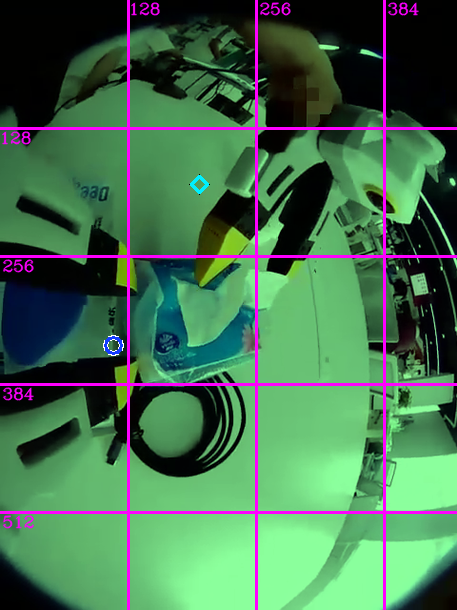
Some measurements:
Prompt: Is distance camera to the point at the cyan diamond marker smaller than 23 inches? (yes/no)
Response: Yes.

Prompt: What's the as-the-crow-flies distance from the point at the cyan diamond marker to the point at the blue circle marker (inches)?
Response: About 9.8 inches.

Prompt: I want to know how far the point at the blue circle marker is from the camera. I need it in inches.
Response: About 5.1 inches.

